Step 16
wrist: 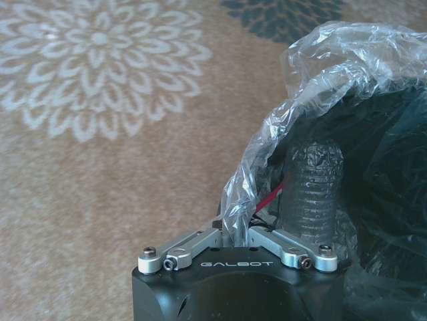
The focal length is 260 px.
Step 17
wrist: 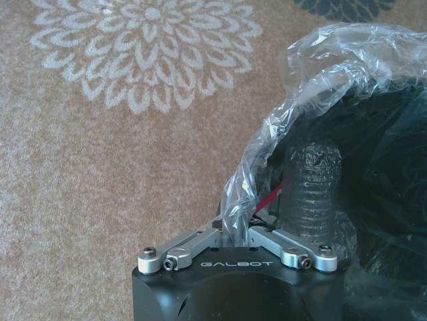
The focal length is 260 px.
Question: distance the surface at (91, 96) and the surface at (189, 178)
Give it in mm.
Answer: 226

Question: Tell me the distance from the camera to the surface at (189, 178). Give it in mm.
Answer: 449

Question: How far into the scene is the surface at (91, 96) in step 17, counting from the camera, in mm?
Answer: 461

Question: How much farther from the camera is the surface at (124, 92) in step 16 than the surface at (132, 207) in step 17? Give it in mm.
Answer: 77

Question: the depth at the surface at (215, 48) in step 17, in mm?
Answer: 525

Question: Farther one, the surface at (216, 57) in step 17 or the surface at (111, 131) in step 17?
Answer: surface at (216, 57) in step 17

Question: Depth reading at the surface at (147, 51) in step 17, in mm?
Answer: 500

